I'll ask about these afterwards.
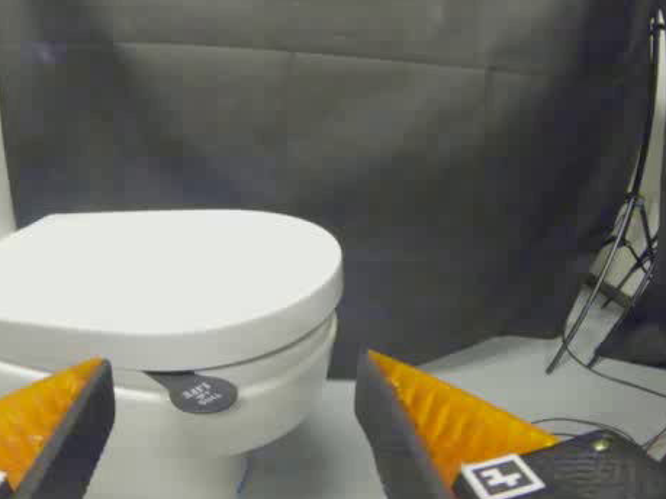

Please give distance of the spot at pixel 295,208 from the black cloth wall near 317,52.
Roughly 31.2 cm.
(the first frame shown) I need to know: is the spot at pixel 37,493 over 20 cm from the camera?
No.
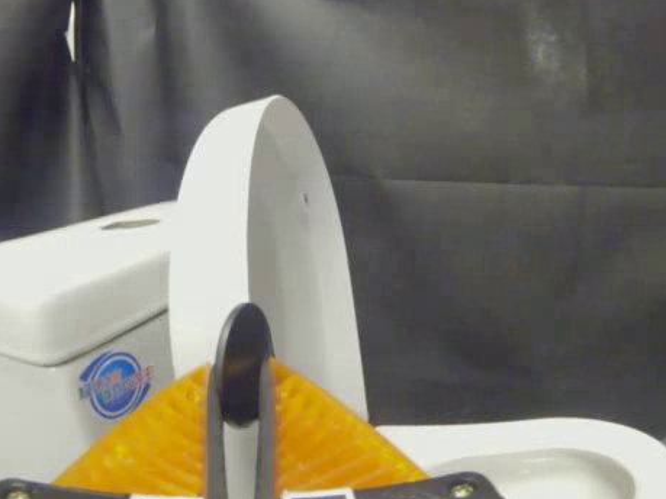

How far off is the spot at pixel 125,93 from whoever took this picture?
Roughly 60.7 cm.
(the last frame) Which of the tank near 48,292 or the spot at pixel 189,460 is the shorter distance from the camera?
The spot at pixel 189,460.
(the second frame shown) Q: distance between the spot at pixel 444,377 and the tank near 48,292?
Roughly 71.0 cm.
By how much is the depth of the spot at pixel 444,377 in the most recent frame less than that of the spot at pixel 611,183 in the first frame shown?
14.9 cm.
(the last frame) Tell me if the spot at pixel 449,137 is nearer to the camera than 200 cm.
Yes.
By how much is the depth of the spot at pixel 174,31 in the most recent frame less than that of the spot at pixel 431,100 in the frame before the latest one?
10.5 cm.
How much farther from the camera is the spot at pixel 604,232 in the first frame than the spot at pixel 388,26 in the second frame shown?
35.5 cm.
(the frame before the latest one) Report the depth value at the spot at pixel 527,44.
Roughly 73.1 cm.
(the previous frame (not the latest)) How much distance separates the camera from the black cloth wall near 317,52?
Roughly 73.8 cm.
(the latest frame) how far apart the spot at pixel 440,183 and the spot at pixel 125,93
Roughly 49.1 cm.
